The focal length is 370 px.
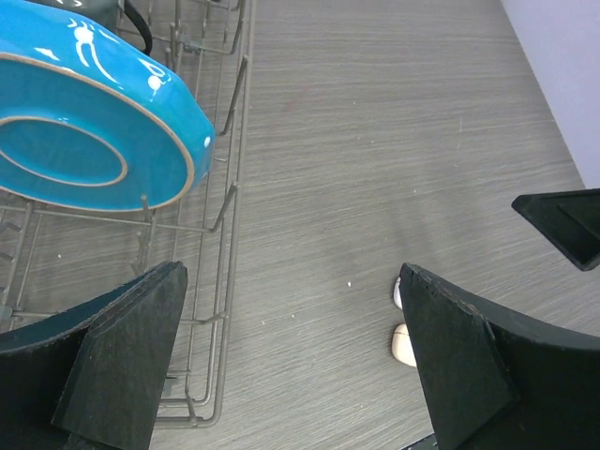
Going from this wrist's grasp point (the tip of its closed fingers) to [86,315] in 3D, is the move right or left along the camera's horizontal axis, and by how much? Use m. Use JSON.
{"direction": "left", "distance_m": 0.050}

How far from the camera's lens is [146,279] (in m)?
0.122

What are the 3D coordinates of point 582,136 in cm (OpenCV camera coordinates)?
(51.4, -16.6, 66.5)

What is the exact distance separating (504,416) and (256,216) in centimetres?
36.6

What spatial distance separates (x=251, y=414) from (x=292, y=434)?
0.048 metres

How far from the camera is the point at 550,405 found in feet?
0.203

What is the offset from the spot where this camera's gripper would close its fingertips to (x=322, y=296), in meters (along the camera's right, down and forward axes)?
(0.027, 0.062, 0.274)

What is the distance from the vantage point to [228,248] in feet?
1.305

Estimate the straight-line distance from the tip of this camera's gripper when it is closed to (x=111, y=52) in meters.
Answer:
0.147

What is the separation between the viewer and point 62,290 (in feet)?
1.108

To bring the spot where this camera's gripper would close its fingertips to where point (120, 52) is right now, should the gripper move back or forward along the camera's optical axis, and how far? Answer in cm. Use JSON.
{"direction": "forward", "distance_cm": 3.9}

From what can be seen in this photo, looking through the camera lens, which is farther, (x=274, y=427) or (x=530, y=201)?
(x=274, y=427)

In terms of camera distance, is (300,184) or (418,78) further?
(418,78)

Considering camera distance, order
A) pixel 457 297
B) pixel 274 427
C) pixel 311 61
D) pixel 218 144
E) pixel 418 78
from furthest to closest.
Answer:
pixel 418 78, pixel 311 61, pixel 218 144, pixel 274 427, pixel 457 297

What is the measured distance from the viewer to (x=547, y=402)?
0.062 m

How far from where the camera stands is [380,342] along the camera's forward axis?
0.431 metres

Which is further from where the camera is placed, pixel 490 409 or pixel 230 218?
pixel 230 218

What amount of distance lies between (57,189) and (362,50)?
18.22 inches

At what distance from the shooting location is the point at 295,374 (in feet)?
1.274

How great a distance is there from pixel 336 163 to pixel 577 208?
0.274 metres

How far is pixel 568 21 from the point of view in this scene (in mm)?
665

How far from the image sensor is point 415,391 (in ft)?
1.405

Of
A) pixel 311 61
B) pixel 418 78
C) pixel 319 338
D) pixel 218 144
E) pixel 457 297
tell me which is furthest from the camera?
pixel 418 78

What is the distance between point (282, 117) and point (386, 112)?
0.165 m

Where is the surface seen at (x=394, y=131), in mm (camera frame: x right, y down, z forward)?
(135, -138, 533)

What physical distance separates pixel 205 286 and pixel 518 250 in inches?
18.05

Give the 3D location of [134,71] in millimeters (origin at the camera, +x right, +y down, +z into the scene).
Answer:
(-88, -82, 194)
